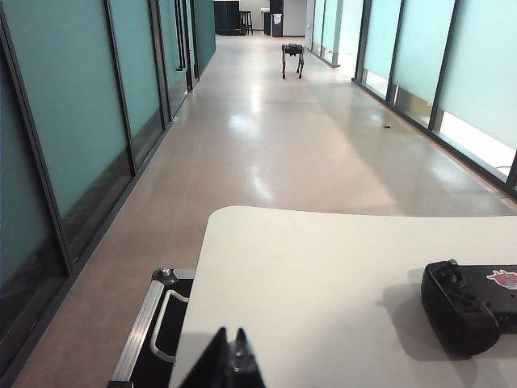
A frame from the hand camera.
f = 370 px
Where is the remote control left-right relative to the gripper fingers, and how far? (in meters) Format: JSON Use signs: + is right.
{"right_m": 0.209}

How far forward until the jaws are level with the remote control? (in meters) Format: JSON
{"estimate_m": 0.205}

